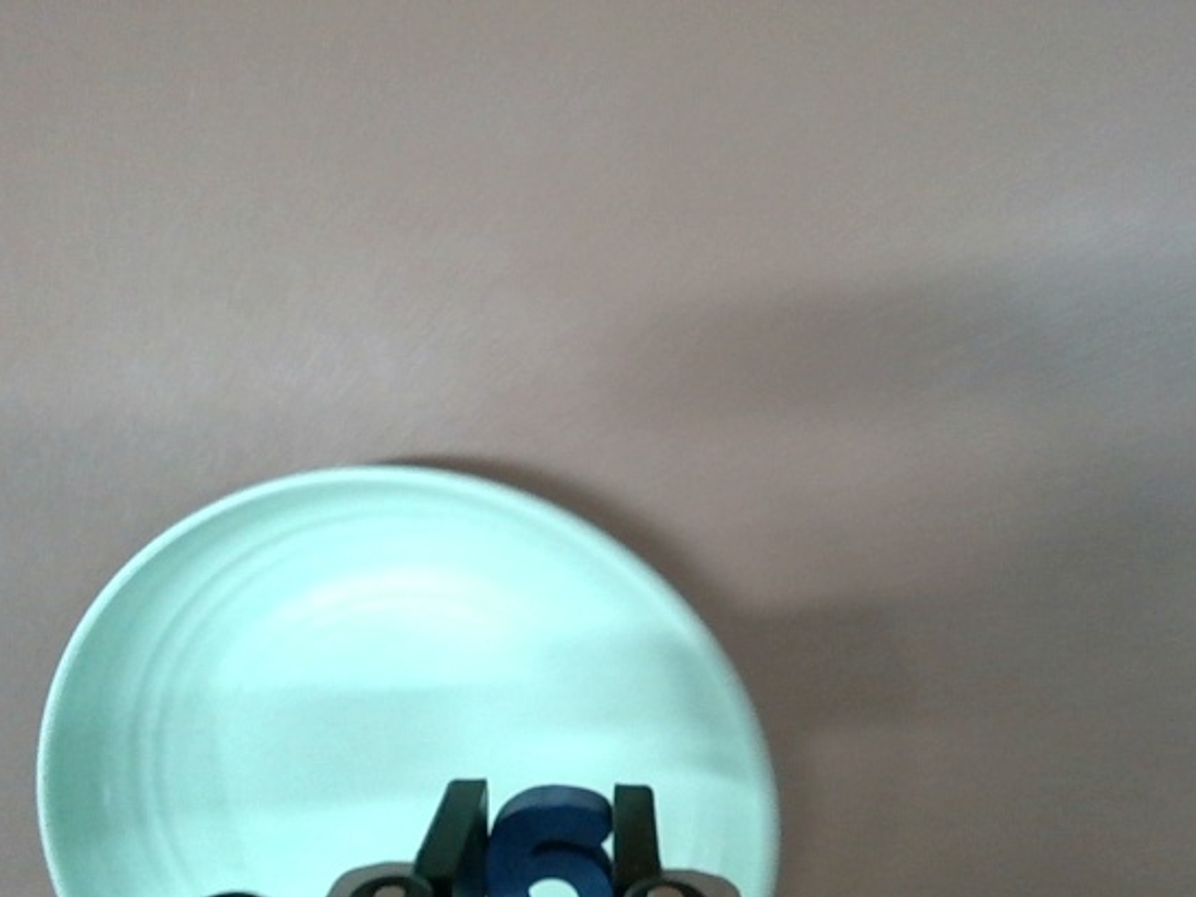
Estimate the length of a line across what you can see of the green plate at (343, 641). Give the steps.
Physical span: about 18.5 cm
Opposite edges: (46, 721), (740, 684)
Span in pixels = sqrt((740 - 46)^2 + (721 - 684)^2) = 695 px
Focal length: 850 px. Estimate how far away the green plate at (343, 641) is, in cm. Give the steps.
Distance = focal length * physical span / span in pixels = 850 * 18.5 / 695 = 22.6 cm
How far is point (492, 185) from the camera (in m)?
0.220
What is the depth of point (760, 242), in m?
0.218
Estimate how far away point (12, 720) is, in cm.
25.7
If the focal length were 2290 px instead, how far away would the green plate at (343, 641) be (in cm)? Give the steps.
Distance = focal length * physical span / span in pixels = 2290 * 18.5 / 695 = 61.0 cm
